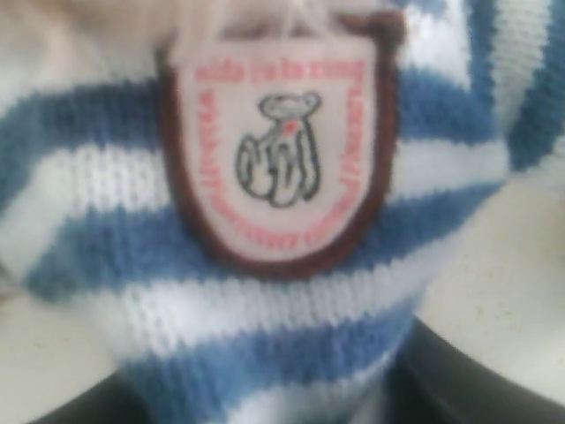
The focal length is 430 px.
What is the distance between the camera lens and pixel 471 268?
0.618 feet

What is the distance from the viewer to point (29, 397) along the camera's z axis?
15.7cm

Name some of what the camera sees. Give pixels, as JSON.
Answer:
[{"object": "navy-and-white shirt", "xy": [291, 326]}]

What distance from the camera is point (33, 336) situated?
15.4cm

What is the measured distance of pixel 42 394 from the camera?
158mm

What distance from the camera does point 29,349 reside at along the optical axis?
6.07 inches

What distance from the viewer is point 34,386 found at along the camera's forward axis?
0.516 ft
